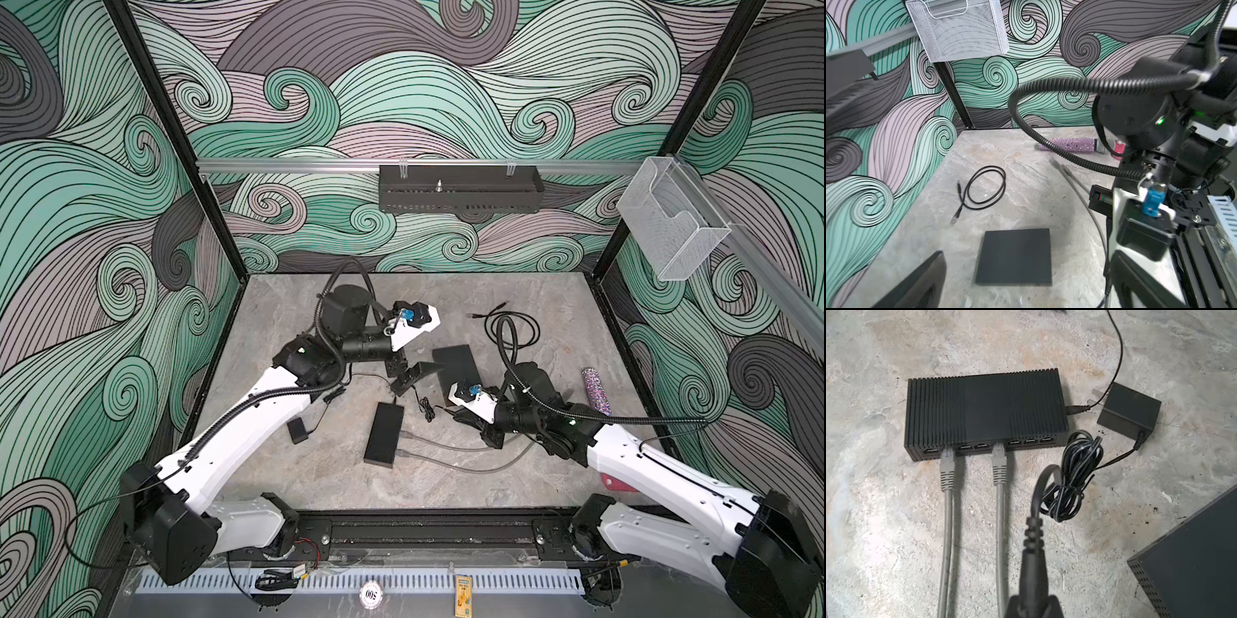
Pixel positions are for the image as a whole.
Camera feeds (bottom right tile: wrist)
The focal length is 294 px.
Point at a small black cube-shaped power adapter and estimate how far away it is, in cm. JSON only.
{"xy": [1129, 413], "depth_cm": 26.6}
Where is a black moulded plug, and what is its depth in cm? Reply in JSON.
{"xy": [1031, 566], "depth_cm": 8.3}
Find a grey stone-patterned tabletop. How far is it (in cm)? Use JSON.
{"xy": [1190, 322], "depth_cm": 35.8}
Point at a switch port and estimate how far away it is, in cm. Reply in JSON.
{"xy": [1028, 442], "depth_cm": 26.6}
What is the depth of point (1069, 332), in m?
0.341
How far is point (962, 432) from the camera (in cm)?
25.0
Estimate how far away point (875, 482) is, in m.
0.255
